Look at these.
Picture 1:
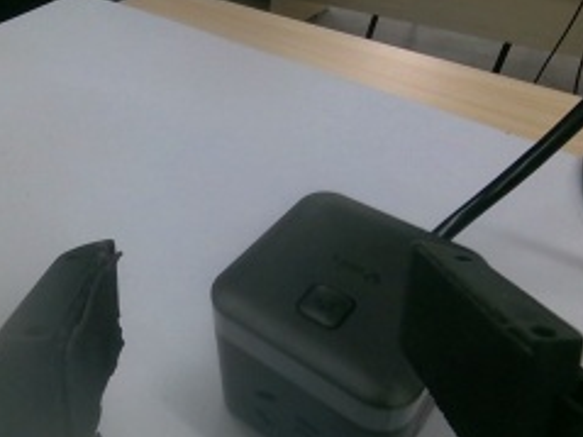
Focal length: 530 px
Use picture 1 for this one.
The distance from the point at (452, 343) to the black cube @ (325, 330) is 1.9 inches.
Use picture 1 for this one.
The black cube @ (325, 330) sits 5.2 inches from the camera.
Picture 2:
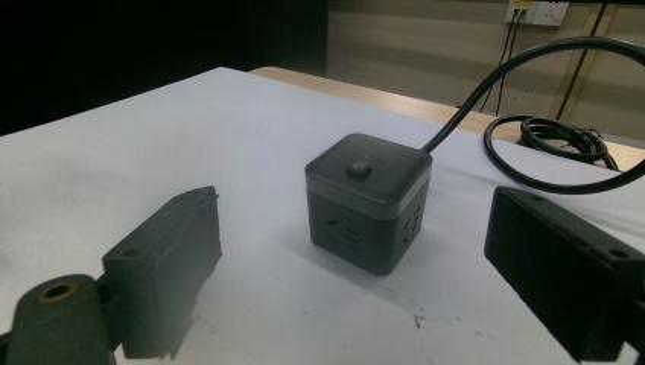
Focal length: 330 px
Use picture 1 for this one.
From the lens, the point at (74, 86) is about 13.5 inches away.
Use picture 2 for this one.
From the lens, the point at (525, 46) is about 46.4 inches away.
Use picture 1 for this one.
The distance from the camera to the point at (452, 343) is 3.4 inches.
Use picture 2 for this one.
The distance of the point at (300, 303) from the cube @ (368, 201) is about 2.7 inches.
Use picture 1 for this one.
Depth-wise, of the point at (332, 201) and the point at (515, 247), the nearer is the point at (332, 201).
